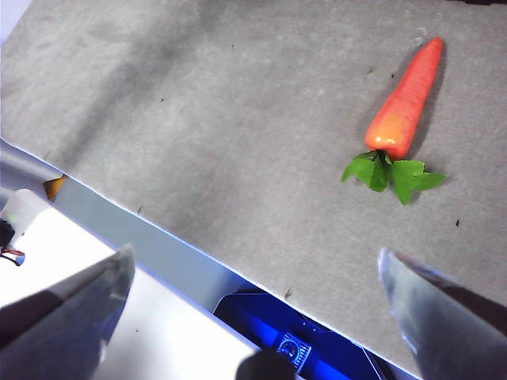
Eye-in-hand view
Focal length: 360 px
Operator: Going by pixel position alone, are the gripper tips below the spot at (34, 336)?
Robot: no
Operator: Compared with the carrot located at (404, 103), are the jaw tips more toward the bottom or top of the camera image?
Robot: bottom
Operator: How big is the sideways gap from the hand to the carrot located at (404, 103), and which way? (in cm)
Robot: 13.5 centimetres right
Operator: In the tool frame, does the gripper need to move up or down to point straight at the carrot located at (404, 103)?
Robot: up
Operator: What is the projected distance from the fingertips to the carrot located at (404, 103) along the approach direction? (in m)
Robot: approximately 0.223 metres
